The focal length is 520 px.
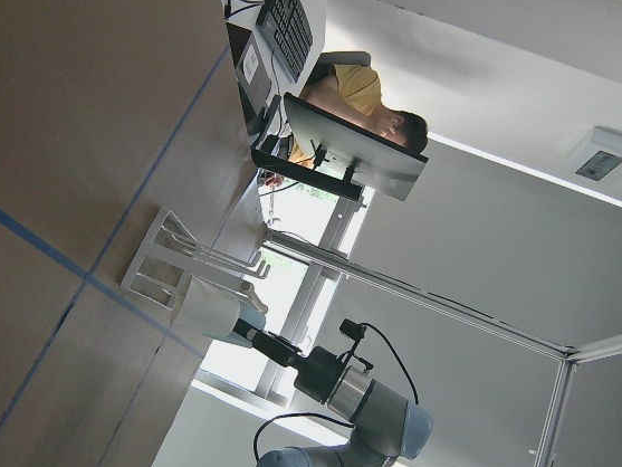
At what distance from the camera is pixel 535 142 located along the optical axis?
2709mm

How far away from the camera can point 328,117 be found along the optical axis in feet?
3.373

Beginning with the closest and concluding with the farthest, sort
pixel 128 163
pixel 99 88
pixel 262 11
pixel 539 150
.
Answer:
pixel 99 88
pixel 128 163
pixel 262 11
pixel 539 150

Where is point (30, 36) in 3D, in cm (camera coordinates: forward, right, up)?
(41.8, -22.5, 15.8)

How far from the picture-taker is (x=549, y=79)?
7.437 feet

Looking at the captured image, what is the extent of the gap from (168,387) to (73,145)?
2.591ft

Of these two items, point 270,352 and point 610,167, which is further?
point 610,167

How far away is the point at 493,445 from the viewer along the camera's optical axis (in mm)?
2415

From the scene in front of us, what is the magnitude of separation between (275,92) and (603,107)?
164.7cm

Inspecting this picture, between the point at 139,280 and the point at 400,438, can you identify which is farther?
the point at 139,280

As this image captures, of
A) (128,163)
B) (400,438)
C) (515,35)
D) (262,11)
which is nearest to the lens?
(128,163)

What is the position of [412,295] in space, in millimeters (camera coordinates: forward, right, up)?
(1444, 283, -173)

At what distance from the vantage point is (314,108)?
40.60 inches

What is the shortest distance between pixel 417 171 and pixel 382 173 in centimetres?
15.0

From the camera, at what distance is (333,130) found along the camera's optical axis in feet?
3.546

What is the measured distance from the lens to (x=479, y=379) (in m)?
2.503

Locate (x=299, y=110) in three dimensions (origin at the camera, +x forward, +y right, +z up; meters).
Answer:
(1.057, -0.023, 0.250)

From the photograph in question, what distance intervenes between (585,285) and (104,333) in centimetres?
258.7

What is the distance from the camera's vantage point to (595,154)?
2.453 m

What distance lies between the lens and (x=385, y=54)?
100.92 inches

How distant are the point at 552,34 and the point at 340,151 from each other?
1484 mm

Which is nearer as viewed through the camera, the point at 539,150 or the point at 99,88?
the point at 99,88

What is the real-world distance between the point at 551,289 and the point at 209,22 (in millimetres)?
2481
